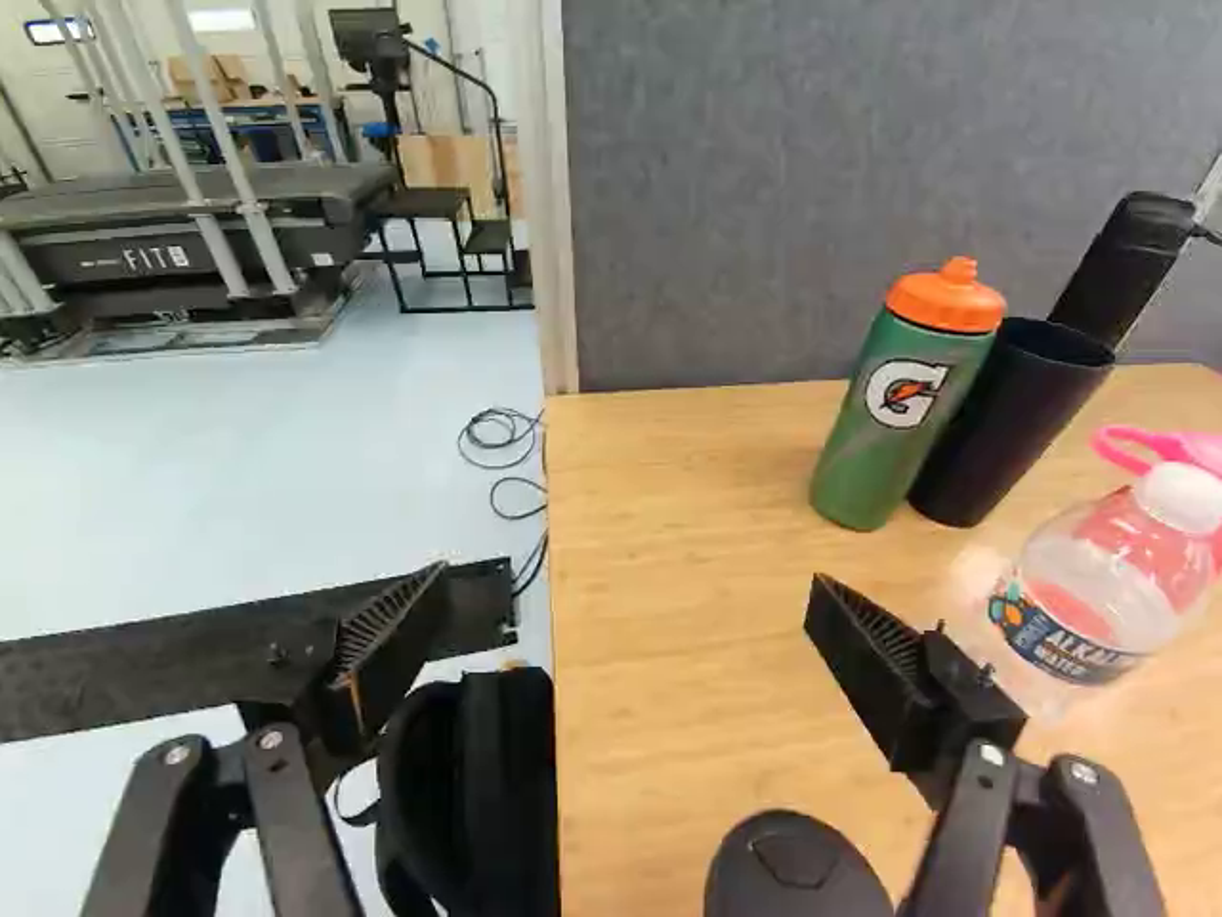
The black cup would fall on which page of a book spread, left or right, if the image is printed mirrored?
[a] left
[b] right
a
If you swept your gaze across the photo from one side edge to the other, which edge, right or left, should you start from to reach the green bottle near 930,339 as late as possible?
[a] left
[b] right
a
